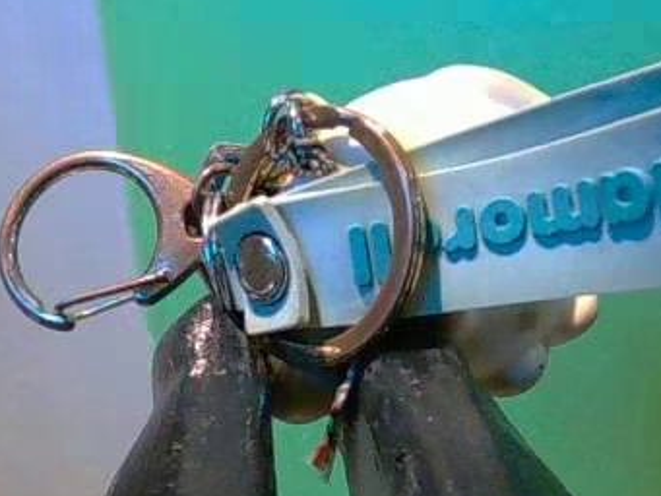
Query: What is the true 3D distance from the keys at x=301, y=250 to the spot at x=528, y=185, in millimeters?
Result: Around 26 millimeters.
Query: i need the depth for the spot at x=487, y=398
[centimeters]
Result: Around 7.7 centimeters.
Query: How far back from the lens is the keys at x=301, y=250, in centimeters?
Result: Around 8.9 centimeters.
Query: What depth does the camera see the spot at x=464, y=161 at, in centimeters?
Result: Around 8.1 centimeters.
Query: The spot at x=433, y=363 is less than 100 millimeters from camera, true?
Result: Yes.
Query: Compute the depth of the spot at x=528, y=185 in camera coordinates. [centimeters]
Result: Around 7.5 centimeters.
